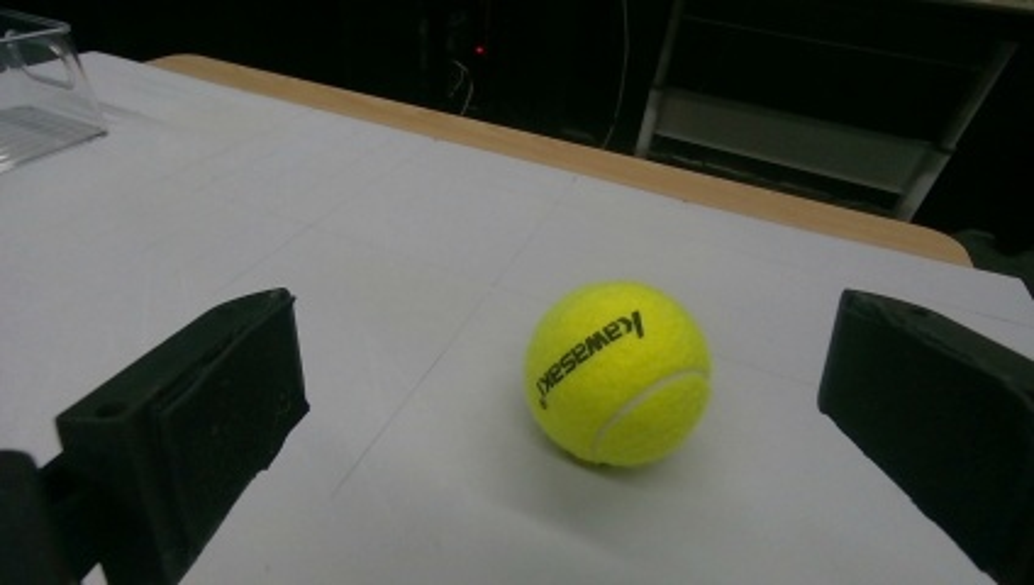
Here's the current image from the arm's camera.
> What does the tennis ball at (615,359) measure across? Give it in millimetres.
Roughly 61 millimetres
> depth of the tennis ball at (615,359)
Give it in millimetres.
Roughly 166 millimetres
